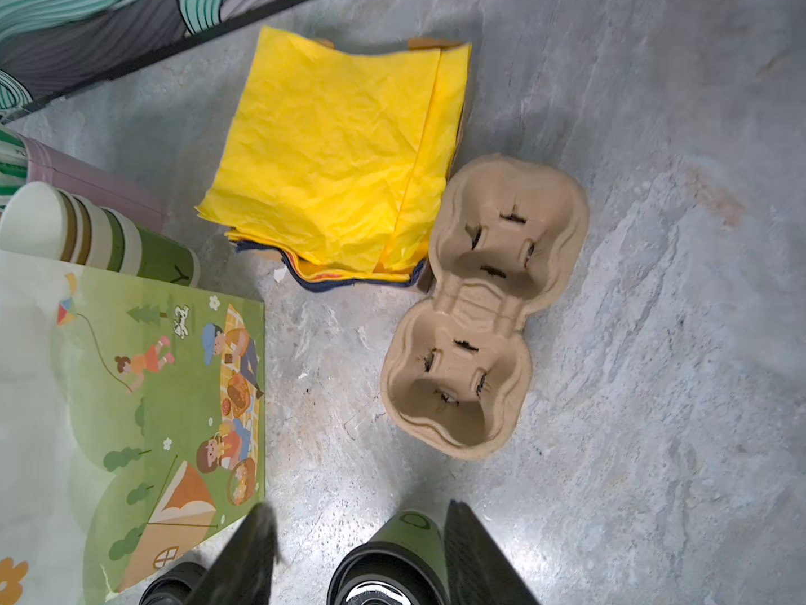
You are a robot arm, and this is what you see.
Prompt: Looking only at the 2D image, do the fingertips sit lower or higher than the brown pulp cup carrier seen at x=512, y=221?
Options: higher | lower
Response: lower

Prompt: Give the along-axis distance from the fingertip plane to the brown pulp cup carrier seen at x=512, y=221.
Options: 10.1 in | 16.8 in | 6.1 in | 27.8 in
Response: 10.1 in

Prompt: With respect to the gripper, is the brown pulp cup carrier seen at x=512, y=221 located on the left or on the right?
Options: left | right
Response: right

